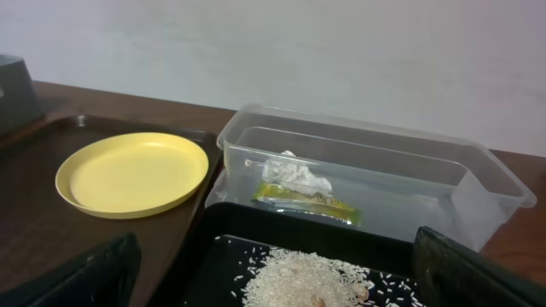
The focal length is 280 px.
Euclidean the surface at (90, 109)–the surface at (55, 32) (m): 0.204
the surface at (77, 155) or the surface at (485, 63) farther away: surface at (485, 63)
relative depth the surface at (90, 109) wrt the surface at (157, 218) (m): 0.228
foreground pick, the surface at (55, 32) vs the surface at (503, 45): surface at (503, 45)
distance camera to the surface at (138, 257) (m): 0.095
